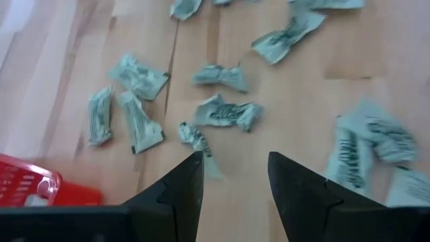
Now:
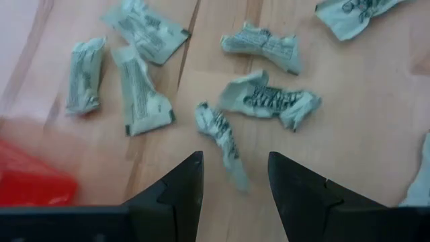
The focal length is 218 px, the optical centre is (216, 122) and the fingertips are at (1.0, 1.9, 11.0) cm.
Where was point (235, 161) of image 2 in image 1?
[208, 158]
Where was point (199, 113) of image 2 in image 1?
[180, 129]
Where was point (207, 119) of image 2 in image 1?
[186, 133]
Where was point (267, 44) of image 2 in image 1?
[220, 75]
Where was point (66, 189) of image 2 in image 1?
[94, 198]
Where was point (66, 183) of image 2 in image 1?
[93, 194]
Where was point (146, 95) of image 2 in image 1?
[143, 123]
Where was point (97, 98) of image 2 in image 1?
[110, 130]
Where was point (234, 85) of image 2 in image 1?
[201, 106]
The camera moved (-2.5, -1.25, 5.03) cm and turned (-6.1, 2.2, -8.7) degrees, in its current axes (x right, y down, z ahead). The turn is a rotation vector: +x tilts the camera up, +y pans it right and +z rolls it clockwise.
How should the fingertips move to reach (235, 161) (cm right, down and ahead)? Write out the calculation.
Match in image 1: (208, 158)
Lens distortion: small
With the camera's turn undone = (208, 158) rotated by (6.1, -2.2, 8.7) degrees = (196, 132)
Parallax in x = 196 − 235 = -39 px
Pixels from centre = 196 − 216 = -20 px
Depth = (focal length × move right − pixels from centre × move ahead) ÷ parallax = (218 × (-2.5) − (-20) × 5.03) ÷ (-39) = (-545 − (-100.6)) ÷ (-39) = -444.4 ÷ (-39) = 11.4 cm
Right of the camera = (x − centre x) × depth ÷ focal length = (235 − 216) × 11.4 ÷ 218 = 1.0 cm
Down from the camera = (y − centre y) × depth ÷ focal length = (161 − 122) × 11.4 ÷ 218 = 2.0 cm
From the fingertips = (right, down, depth) − fingertips = (1.0, 2.0, 11.4) − (1.0, 1.9, 11.0) = (0.0, 0.1, 0.4) cm
Between the fingers? yes
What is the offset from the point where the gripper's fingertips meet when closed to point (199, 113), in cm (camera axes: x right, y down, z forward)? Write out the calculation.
Match in image 1: (180, 129)
Lens distortion: small
With the camera's turn undone = (180, 129) rotated by (6.1, -2.2, 8.7) degrees = (172, 100)
Parallax in x = 172 − 199 = -27 px
Pixels from centre = 172 − 216 = -44 px
Depth = (focal length × move right − pixels from centre × move ahead) ÷ parallax = (218 × (-2.5) − (-44) × 5.03) ÷ (-27) = (-545 − (-221.32)) ÷ (-27) = -323.68 ÷ (-27) = 12.0 cm
Right of the camera = (x − centre x) × depth ÷ focal length = (199 − 216) × 12.0 ÷ 218 = -0.9 cm
Down from the camera = (y − centre y) × depth ÷ focal length = (113 − 122) × 12.0 ÷ 218 = -0.5 cm
From the fingertips = (right, down, depth) − fingertips = (-0.9, -0.5, 12.0) − (1.0, 1.9, 11.0) = (-1.9, -2.4, 1.0) cm
Between the fingers? no
